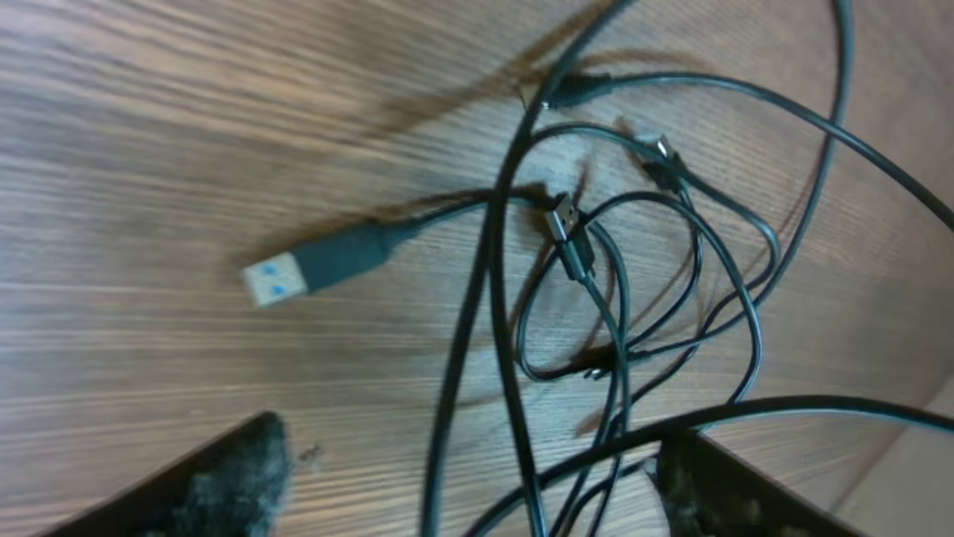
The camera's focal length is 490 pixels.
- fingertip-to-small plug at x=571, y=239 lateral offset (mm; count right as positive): +36
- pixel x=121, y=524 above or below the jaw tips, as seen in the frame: below
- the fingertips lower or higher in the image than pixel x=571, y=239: lower
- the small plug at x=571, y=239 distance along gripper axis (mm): 97
